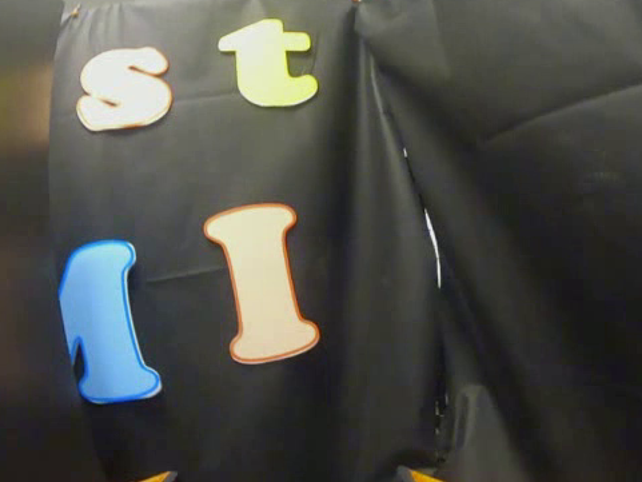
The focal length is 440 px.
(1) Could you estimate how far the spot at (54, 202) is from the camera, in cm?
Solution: approx. 65.7 centimetres
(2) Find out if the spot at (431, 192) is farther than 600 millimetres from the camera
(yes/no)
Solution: yes
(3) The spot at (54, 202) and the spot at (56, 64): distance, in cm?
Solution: approx. 36.0 centimetres
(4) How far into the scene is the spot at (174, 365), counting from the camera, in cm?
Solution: approx. 69.0 centimetres
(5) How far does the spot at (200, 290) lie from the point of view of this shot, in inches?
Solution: approx. 28.7 inches
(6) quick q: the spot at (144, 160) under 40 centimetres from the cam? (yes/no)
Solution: no
